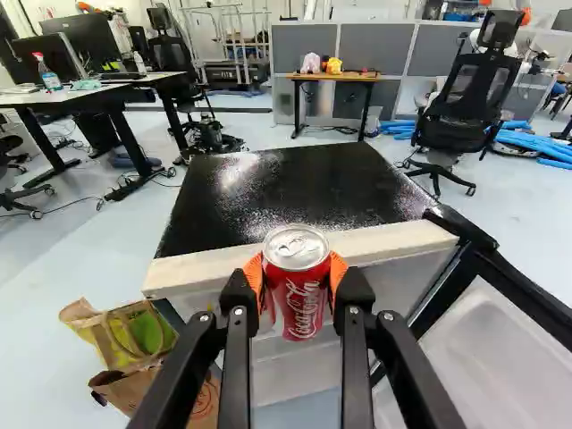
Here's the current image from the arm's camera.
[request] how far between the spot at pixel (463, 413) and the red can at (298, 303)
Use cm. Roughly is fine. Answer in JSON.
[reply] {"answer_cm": 35}
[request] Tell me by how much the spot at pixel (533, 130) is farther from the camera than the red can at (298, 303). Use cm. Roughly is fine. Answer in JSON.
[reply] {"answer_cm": 271}
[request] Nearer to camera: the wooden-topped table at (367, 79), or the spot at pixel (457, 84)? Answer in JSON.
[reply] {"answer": "spot at pixel (457, 84)"}
